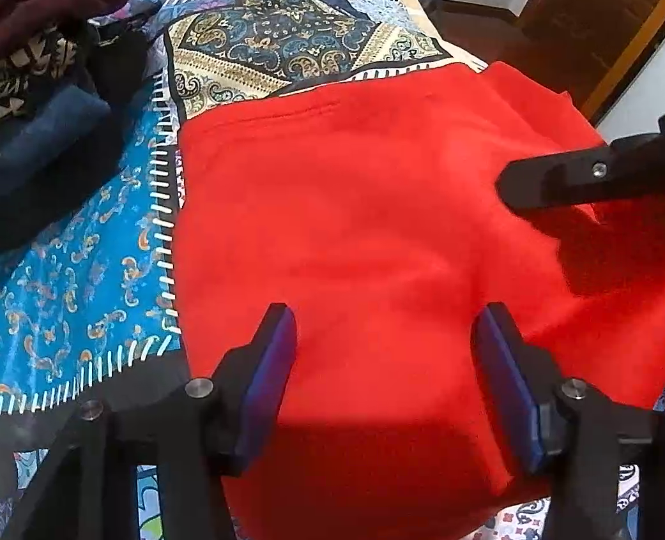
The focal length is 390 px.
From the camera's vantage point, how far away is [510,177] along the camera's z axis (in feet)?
0.454

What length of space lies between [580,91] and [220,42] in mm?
1997

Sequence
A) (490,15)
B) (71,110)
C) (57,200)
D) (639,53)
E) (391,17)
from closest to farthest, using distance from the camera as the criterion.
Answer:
(71,110)
(57,200)
(391,17)
(639,53)
(490,15)

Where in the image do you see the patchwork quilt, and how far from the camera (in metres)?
(68,313), 0.212 metres

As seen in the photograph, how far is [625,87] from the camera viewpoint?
908 millimetres

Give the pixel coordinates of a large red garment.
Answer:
(388, 209)

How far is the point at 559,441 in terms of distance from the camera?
63mm

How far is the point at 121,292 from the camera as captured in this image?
0.203m

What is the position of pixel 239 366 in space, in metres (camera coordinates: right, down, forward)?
(-0.022, 0.023, 0.091)

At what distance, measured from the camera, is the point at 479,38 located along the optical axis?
1574mm

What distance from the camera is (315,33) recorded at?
27.8cm

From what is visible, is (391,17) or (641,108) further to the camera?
(641,108)

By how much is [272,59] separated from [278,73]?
0.53 inches

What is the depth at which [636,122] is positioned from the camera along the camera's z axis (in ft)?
3.037

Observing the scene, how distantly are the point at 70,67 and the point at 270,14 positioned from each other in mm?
180

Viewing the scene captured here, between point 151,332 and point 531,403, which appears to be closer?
point 531,403

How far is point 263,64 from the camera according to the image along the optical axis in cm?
27.0

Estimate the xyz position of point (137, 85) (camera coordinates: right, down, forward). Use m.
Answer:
(-0.170, -0.146, 0.274)

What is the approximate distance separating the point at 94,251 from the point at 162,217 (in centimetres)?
5.5
